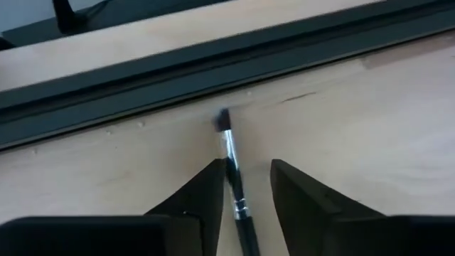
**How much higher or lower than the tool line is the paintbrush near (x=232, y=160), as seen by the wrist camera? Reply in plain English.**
Aligning the fingers with the paintbrush near (x=232, y=160), as seen in the wrist camera, takes a vertical move of 0.5cm up.

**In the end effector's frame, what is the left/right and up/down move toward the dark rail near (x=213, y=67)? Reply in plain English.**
To center the dark rail near (x=213, y=67) on the tool axis, the gripper moves 1.7cm to the left and 4.7cm up.

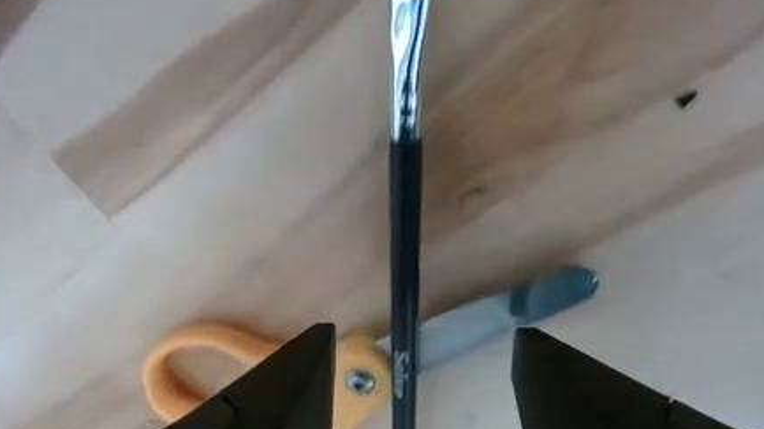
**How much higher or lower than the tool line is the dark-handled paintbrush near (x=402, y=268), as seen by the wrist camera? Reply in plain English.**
Aligning the fingers with the dark-handled paintbrush near (x=402, y=268), as seen in the wrist camera, takes a vertical move of 1.0cm up.

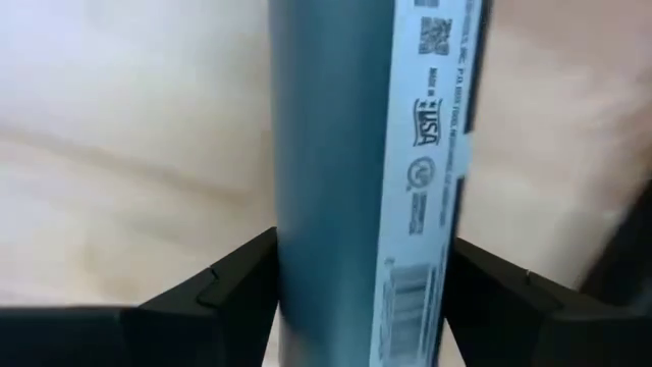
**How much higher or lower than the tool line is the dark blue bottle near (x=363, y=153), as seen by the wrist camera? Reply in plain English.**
Aligning the fingers with the dark blue bottle near (x=363, y=153), as seen in the wrist camera, takes a vertical move of 4.0cm up.

